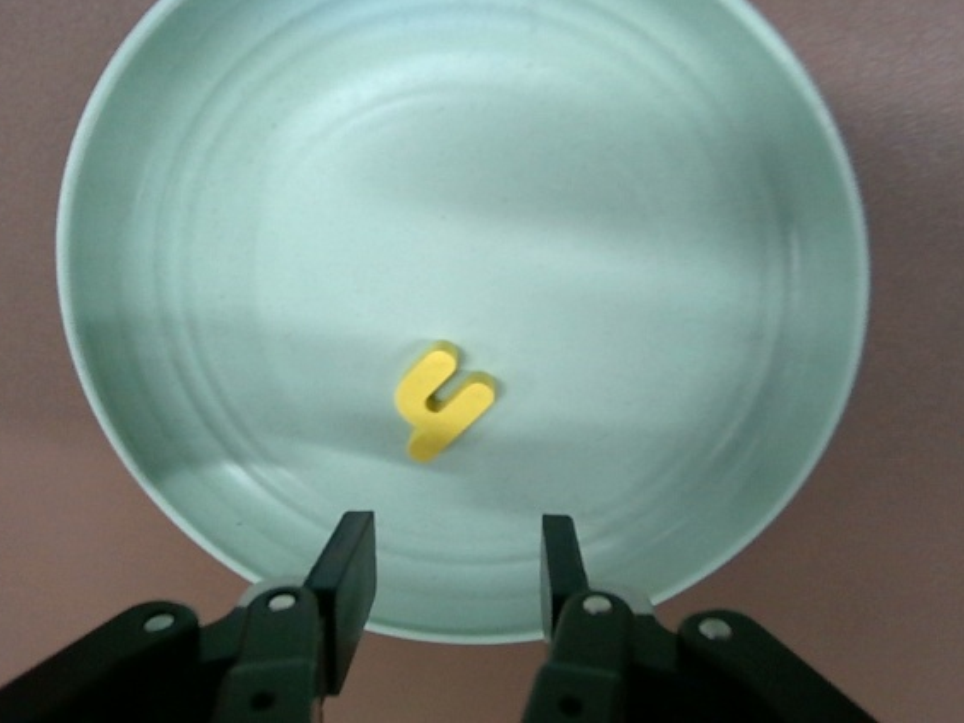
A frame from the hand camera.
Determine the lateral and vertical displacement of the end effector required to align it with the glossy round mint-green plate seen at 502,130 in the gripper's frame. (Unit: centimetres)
You'd go 1.1 centimeters to the right and 11.0 centimeters up.
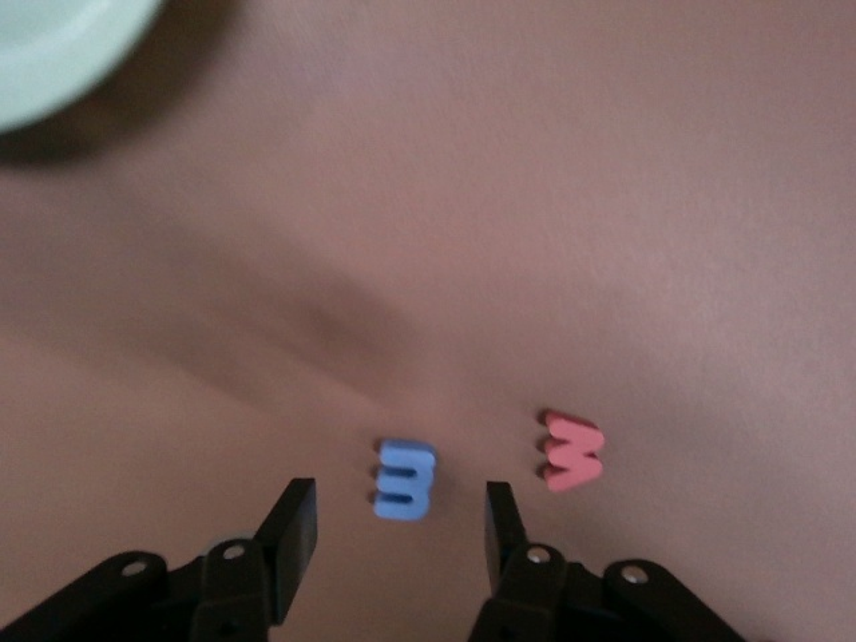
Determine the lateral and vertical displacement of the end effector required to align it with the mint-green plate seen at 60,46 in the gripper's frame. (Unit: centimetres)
You'd go 11.6 centimeters to the left and 15.6 centimeters up.
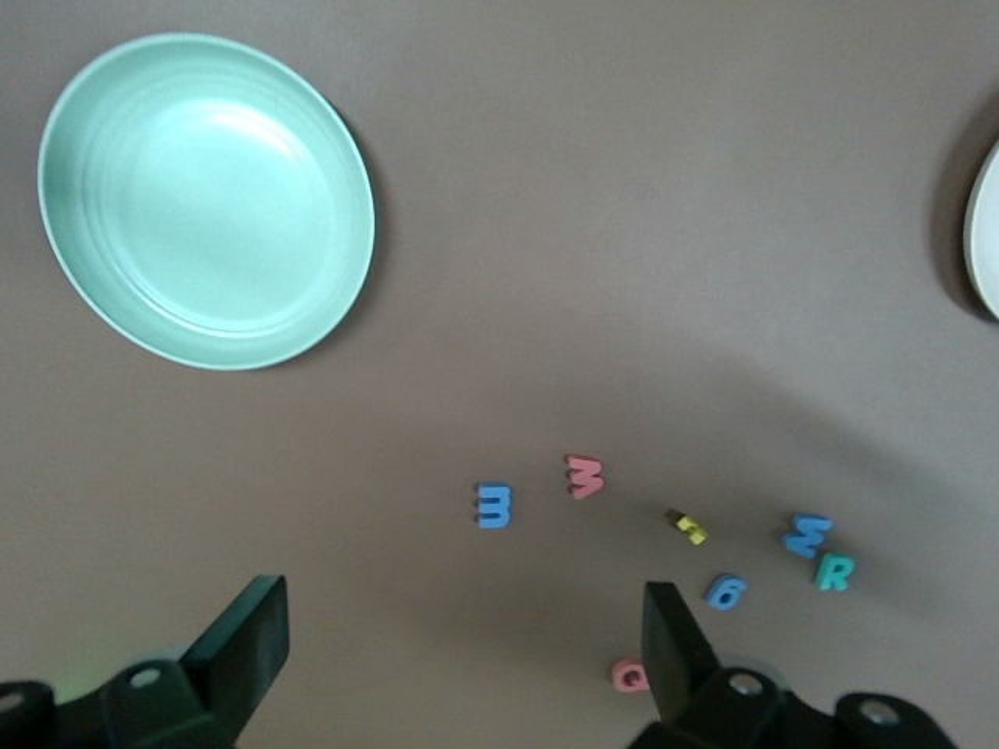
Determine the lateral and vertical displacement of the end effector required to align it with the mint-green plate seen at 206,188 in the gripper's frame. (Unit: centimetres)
You'd go 18.2 centimeters to the left and 16.6 centimeters up.
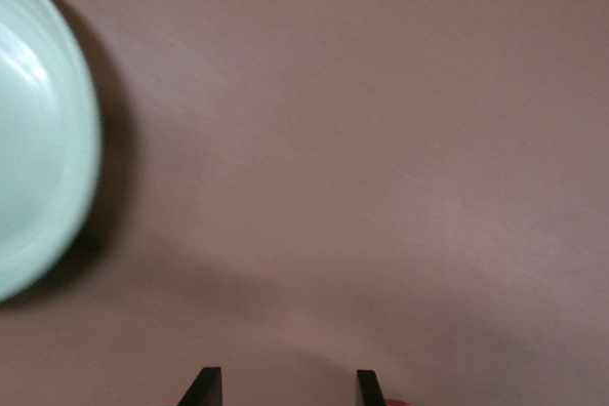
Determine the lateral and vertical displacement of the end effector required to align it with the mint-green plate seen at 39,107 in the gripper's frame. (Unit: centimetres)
You'd go 14.2 centimeters to the left and 13.7 centimeters up.
